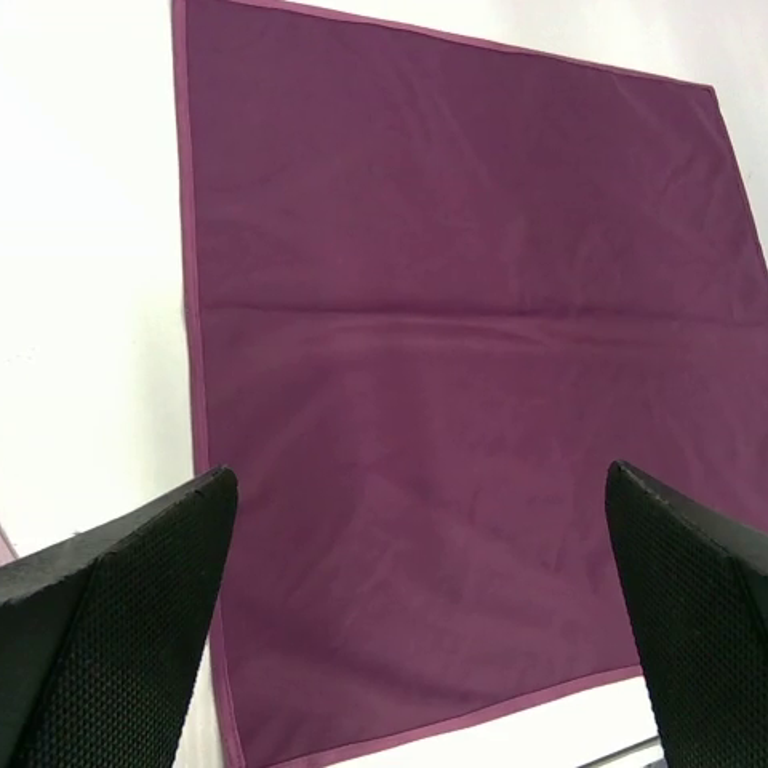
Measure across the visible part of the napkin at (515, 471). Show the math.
True size ≈ 47.3 cm
Opposite edges: (480, 41), (534, 704)
Size in pixels = √((534 − 480)² + (704 − 41)²) = 665 px
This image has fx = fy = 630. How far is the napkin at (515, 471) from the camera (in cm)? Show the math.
Distance = focal length × true size ÷ size in pixels = 630 × 47.3 ÷ 665 = 44.8 cm
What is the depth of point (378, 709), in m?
0.345
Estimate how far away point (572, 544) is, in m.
0.413
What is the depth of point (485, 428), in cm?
40.7
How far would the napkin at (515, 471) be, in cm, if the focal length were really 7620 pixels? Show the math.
Distance = focal length × true size ÷ size in pixels = 7620 × 47.3 ÷ 665 = 542.0 cm
